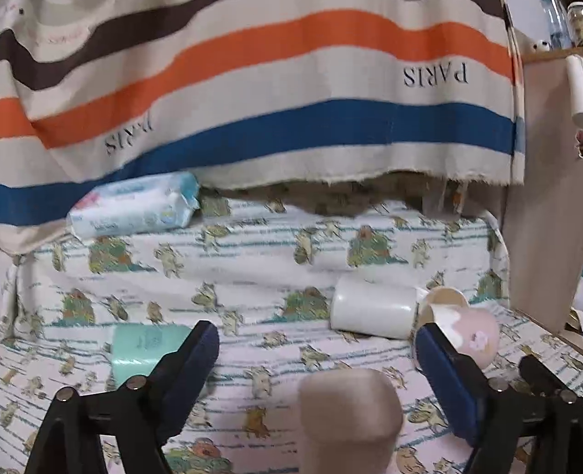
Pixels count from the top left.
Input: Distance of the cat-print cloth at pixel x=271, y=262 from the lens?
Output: Roughly 403 millimeters
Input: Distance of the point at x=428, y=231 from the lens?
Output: Roughly 437 millimeters
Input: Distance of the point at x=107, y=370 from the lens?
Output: Roughly 289 millimeters
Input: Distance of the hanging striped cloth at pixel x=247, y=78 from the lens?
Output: Roughly 363 millimeters
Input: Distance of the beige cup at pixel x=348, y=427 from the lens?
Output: Roughly 132 millimeters
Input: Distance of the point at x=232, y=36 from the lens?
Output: Roughly 337 millimeters
